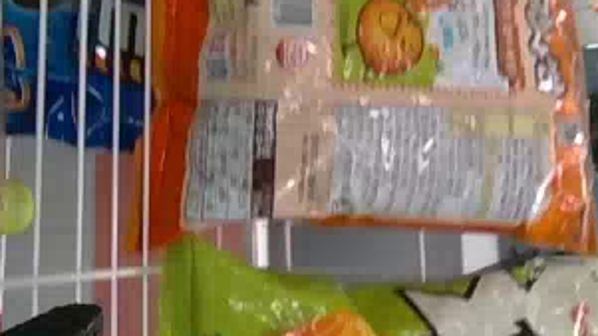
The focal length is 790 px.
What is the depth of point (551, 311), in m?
0.39
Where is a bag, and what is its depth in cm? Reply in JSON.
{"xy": [394, 82], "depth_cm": 36.0}
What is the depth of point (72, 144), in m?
0.41
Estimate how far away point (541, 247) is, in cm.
42.5
